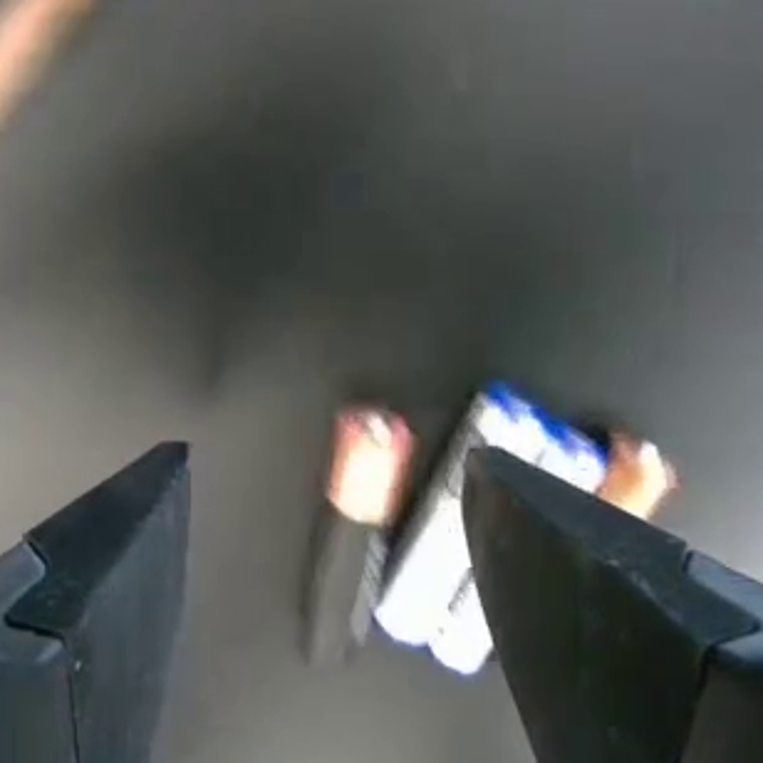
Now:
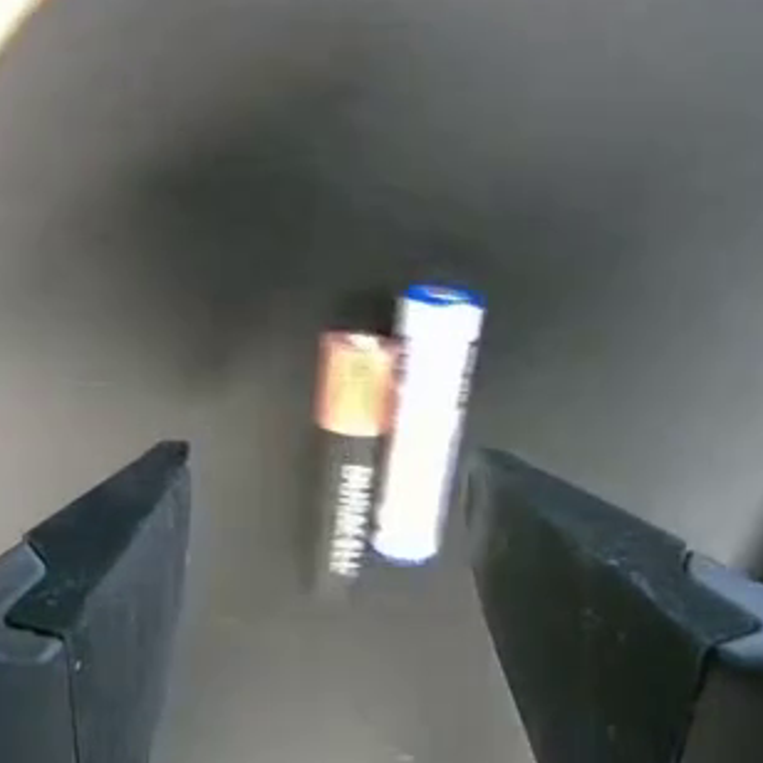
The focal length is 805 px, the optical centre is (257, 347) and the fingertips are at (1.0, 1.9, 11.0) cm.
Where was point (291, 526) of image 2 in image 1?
[293, 592]
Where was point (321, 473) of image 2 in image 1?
[325, 551]
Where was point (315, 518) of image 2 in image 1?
[317, 592]
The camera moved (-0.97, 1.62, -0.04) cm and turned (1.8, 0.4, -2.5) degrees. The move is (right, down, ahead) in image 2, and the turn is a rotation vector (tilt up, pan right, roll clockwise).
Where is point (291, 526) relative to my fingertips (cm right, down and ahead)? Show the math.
Match in image 1: (293, 592)
Lens distortion: small
Corrected for the turn = (293, 592) rotated by (-1.8, -0.4, 2.5) degrees = (276, 621)
Shift in y = 621 - 526 = 95 px
Pixels from centre = 621 - 347 = 274 px
Depth = (focal length * move down - pixels from centre * move ahead) / shift = (805 * 1.62 - 274 * (-0.04)) / 95 = (1304.1 - (-10.96)) / 95 = 1315.06 / 95 = 13.8 cm
Right of the camera = (x - centre x) * depth / focal length = (291 - 257) * 13.8 / 805 = 0.6 cm
Down from the camera = (y - centre y) * depth / focal length = (526 - 347) * 13.8 / 805 = 3.1 cm
Offset = (right, down, depth) - fingertips = (0.6, 3.1, 13.8) - (1.0, 1.9, 11.0) = (-0.4, 1.2, 2.8) cm
Would closing now pinch that exact spot? no
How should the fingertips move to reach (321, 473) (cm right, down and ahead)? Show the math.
Match in image 1: (325, 551)
Lens distortion: small
Corrected for the turn = (325, 551) rotated by (-1.8, -0.4, 2.5) degrees = (310, 581)
Shift in y = 581 - 473 = 108 px
Pixels from centre = 581 - 347 = 234 px
Depth = (focal length * move down - pixels from centre * move ahead) / shift = (805 * 1.62 - 234 * (-0.04)) / 108 = (1304.1 - (-9.36)) / 108 = 1313.46 / 108 = 12.2 cm
Right of the camera = (x - centre x) * depth / focal length = (321 - 257) * 12.2 / 805 = 1.0 cm
Down from the camera = (y - centre y) * depth / focal length = (473 - 347) * 12.2 / 805 = 1.9 cm
Offset = (right, down, depth) - fingertips = (1.0, 1.9, 12.2) - (1.0, 1.9, 11.0) = (0.0, 0.0, 1.2) cm
Would closing now pinch that exact spot? maybe
